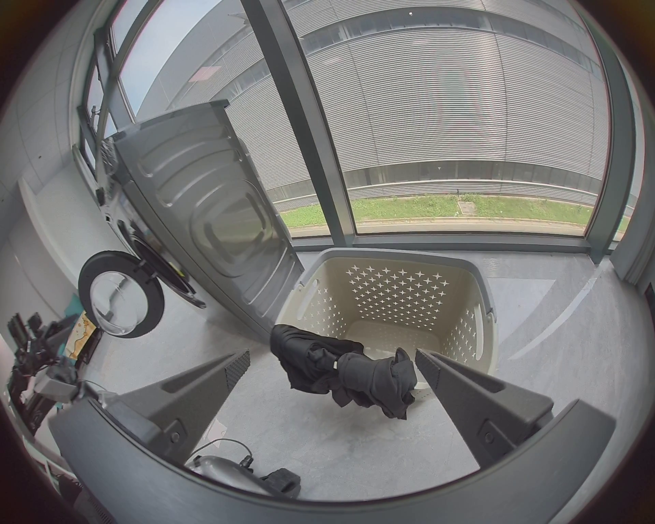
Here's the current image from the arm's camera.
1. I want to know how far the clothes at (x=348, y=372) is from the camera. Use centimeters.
25.8
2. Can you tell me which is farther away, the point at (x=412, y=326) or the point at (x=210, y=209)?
point at (x=412, y=326)
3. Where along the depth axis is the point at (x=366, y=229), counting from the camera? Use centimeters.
93.2
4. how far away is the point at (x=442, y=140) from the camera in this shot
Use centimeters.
49.6
